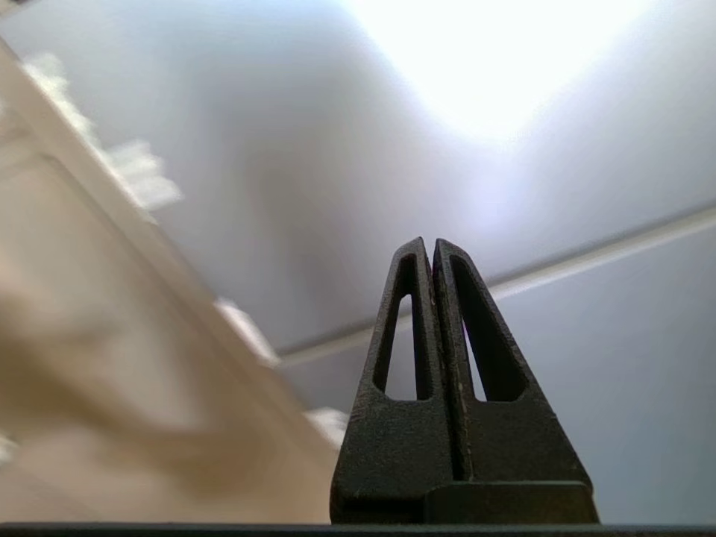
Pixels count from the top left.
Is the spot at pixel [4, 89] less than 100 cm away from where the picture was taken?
yes
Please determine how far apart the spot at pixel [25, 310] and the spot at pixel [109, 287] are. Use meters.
roughly 0.125 m
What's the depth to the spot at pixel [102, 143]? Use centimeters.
roughly 42.5 cm
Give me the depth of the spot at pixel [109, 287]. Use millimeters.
roughly 587 mm
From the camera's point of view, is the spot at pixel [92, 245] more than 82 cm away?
no
